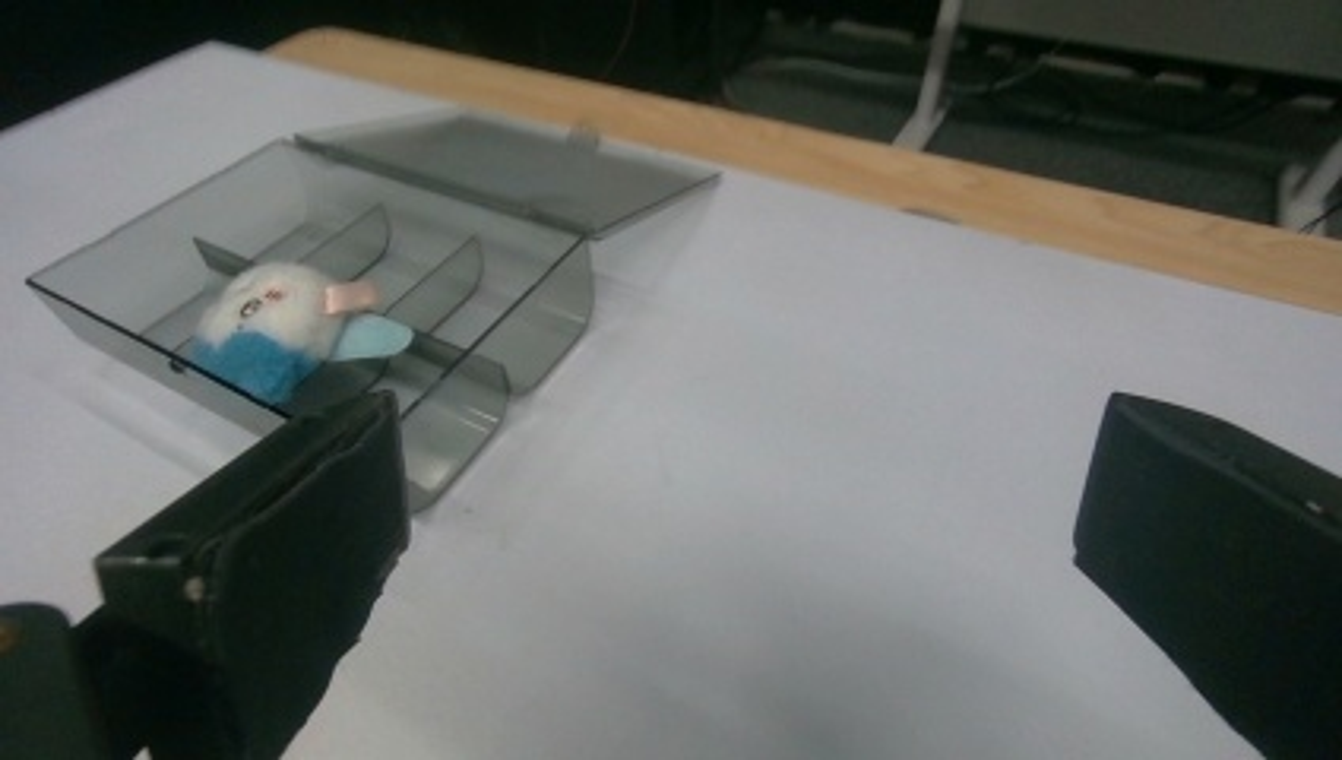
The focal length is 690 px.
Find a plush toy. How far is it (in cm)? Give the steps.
Location: (283, 324)
Edges: (200, 365), (371, 289)
Size in pixels = √((371 - 200)² + (365 - 289)²) = 187 px
Actual size ≈ 6.3 cm
Distance = focal length · actual size / size in pixels = 690 · 6.3 / 187 = 23.2 cm
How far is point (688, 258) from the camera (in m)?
0.33
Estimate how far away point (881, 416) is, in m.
0.27
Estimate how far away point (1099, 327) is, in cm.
29.6
